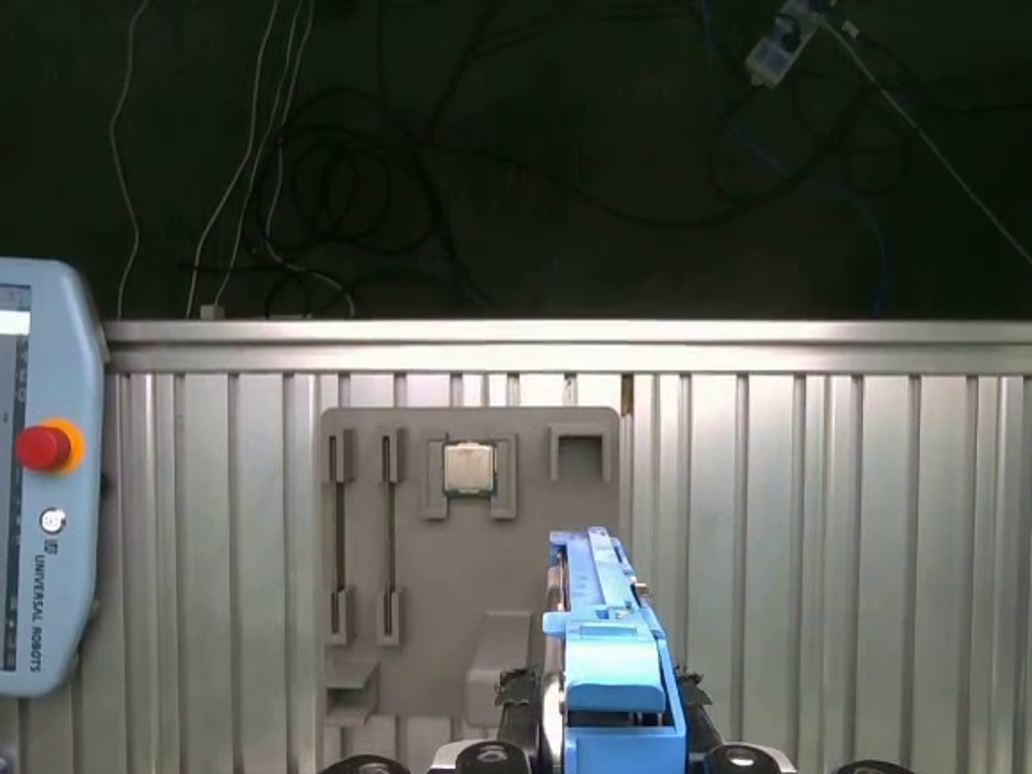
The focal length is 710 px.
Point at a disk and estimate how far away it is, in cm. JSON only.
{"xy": [602, 616], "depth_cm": 15.4}
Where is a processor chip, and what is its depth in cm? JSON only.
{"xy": [472, 468], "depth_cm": 47.4}
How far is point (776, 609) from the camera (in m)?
0.492
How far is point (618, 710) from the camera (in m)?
0.126
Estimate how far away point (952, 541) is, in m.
0.487
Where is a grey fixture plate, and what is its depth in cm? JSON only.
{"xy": [472, 550], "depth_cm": 48.8}
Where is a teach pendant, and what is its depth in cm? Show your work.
Location: (27, 497)
Edge pixels: (39, 260), (39, 694)
Apparent size = 694 - 260 = 434 px
Actual size ≈ 29.2 cm
Depth = focal length · actual size / apparent size = 710 · 29.2 / 434 = 47.8 cm
